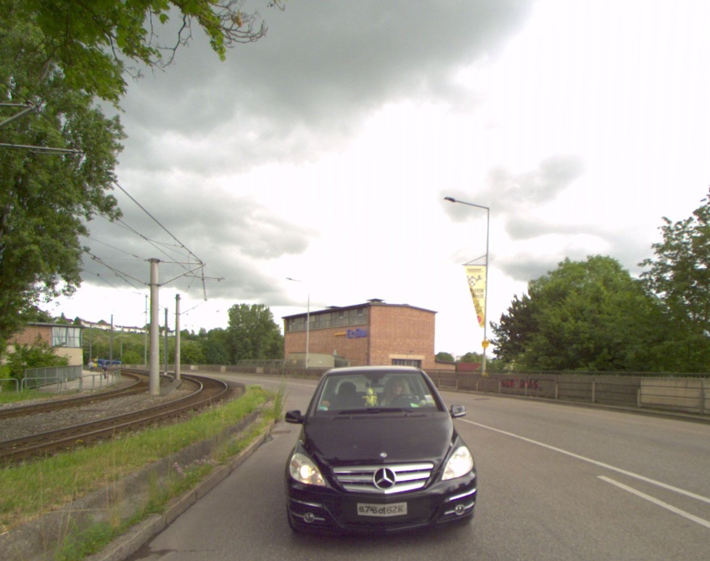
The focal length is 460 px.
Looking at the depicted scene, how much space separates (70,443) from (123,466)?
573 centimetres

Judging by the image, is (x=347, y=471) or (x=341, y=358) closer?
(x=347, y=471)

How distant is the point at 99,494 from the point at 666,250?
2066cm

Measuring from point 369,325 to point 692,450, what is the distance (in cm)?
4820

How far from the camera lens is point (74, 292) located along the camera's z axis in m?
28.1

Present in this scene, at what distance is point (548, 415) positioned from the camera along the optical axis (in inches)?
527

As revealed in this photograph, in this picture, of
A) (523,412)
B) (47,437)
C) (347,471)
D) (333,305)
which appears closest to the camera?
(347,471)

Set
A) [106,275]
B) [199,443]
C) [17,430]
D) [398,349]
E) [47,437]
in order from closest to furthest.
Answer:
[199,443] < [47,437] < [17,430] < [106,275] < [398,349]

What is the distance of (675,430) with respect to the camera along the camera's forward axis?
31.5 ft

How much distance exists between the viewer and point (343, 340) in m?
59.7

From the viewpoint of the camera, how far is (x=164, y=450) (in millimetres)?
7065

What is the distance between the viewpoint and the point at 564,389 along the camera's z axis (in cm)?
1606

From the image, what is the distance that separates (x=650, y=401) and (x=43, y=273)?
2533 centimetres

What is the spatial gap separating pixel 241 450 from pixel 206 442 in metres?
0.64

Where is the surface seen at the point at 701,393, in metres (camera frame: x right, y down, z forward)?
(8.67, 2.75, 10.43)

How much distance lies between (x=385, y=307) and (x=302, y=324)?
1843cm

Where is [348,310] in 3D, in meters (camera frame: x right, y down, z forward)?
(-0.54, 4.03, 59.91)

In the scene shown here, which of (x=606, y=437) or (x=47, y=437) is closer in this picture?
(x=606, y=437)

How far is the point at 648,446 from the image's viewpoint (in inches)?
316

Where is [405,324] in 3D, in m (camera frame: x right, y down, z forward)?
(6.68, 5.65, 58.01)

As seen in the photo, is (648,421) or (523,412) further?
(523,412)

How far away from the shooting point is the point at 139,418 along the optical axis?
50.4 feet

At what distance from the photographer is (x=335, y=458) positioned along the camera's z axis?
391 centimetres
